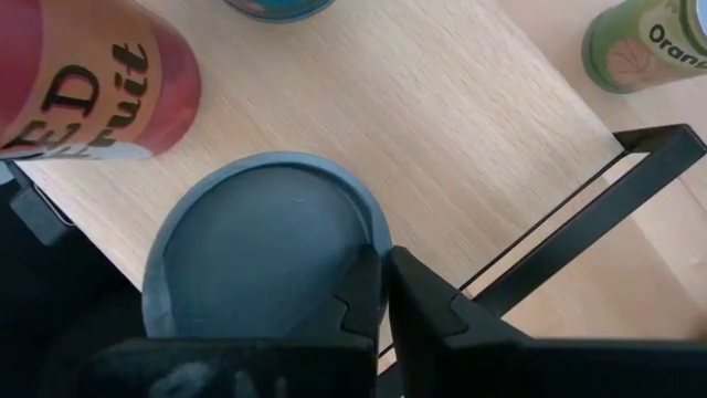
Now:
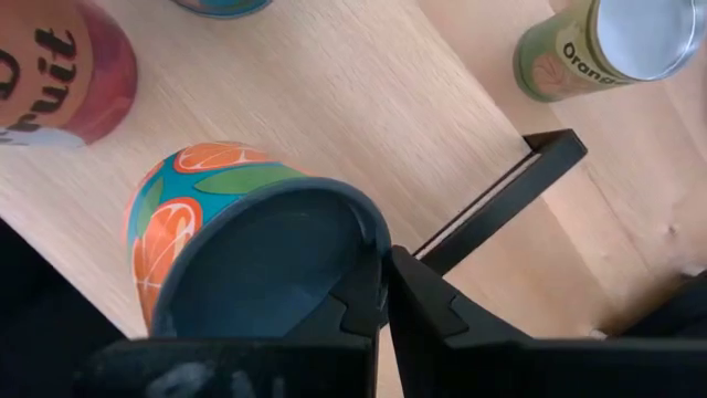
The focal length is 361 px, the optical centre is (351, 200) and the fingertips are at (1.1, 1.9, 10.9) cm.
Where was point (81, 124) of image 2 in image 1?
[150, 137]
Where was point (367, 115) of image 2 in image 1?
[436, 116]
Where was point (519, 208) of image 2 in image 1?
[623, 215]
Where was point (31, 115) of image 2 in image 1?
[108, 130]
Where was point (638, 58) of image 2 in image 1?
out of view
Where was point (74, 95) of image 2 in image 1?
[145, 109]
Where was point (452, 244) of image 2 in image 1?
[542, 256]
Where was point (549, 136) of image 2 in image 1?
[650, 133]
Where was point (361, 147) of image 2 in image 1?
[430, 151]
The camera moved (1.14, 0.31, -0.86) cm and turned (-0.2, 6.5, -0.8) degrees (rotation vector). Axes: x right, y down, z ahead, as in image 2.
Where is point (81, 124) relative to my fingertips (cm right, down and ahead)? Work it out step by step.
In image 1: (150, 137)
Lens distortion: small, but there's too little parallax to triangulate reliably
Depth by eye ~ 13.1 cm
Right of the camera ~ -10.0 cm
Down from the camera ~ -2.8 cm
Offset = (right, down, depth) - fingertips = (-10.0, -2.8, 13.1) - (1.1, 1.9, 10.9) = (-11.1, -4.7, 2.2) cm
Between the fingers? no
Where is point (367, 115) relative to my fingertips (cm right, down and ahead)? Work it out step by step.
In image 1: (436, 116)
Lens distortion: small
Without the rotation = (436, 116) rotated by (0.2, -6.5, 0.8) degrees = (395, 117)
Parallax in x = 395 - 367 = 28 px
Pixels from centre = 395 - 351 = 44 px
Depth = (focal length * move right - pixels from centre * move ahead) / parallax = (361 * 1.14 - 44 * (-0.86)) / 28 = (411.54 - (-37.84)) / 28 = 449.38 / 28 = 16.0 cm
Right of the camera = (x - centre x) * depth / focal length = (367 - 351) * 16.0 / 361 = 0.7 cm
Down from the camera = (y - centre y) * depth / focal length = (115 - 200) * 16.0 / 361 = -3.8 cm
Offset = (right, down, depth) - fingertips = (0.7, -3.8, 16.0) - (1.1, 1.9, 10.9) = (-0.4, -5.7, 5.1) cm
Between the fingers? no
